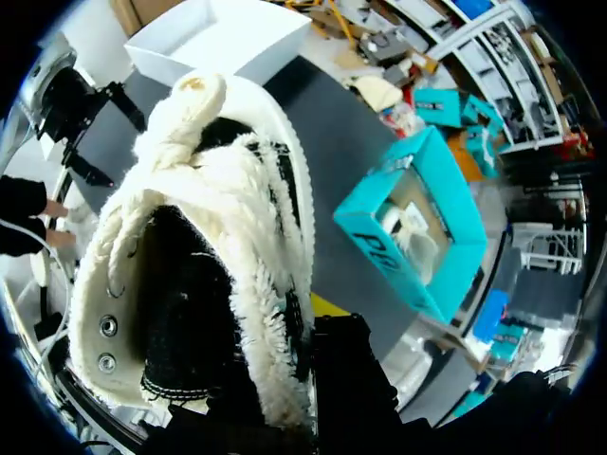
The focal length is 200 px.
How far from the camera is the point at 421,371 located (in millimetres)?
743

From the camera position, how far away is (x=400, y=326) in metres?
0.513

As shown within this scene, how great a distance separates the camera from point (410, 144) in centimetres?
37.5

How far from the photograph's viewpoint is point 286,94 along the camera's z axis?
413 millimetres

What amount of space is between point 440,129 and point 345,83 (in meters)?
0.823

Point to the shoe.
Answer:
(204, 246)

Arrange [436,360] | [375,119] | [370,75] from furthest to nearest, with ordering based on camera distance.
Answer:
[370,75] > [436,360] > [375,119]

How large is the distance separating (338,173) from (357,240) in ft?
0.512

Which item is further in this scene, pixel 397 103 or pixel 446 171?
pixel 397 103

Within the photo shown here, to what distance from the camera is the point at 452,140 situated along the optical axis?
1.121 m

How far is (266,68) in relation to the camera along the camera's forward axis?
0.332 m

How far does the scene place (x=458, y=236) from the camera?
1.636 ft

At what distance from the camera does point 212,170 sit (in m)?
0.063

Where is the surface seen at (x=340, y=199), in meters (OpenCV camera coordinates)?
(0.081, -0.057, 0.451)

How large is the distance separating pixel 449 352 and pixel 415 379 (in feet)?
0.774

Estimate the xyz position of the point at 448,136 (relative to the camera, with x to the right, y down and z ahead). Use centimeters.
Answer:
(114.8, -70.8, 119.2)

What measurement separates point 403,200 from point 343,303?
315 millimetres

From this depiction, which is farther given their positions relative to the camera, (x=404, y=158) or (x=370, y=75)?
(x=370, y=75)
